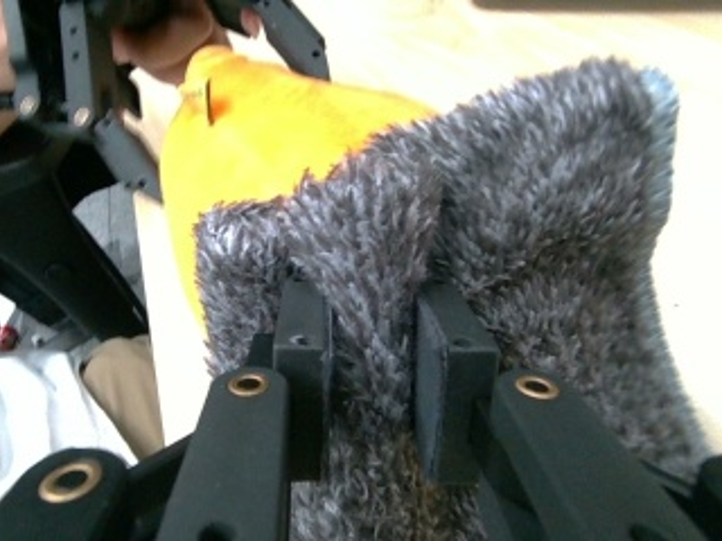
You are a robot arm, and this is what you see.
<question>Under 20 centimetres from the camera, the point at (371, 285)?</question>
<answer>Yes</answer>
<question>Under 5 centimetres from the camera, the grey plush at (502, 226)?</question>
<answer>No</answer>
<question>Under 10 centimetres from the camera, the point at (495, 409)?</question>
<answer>Yes</answer>
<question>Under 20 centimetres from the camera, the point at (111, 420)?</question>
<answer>No</answer>
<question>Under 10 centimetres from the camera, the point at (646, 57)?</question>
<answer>No</answer>
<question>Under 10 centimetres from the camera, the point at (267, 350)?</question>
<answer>Yes</answer>
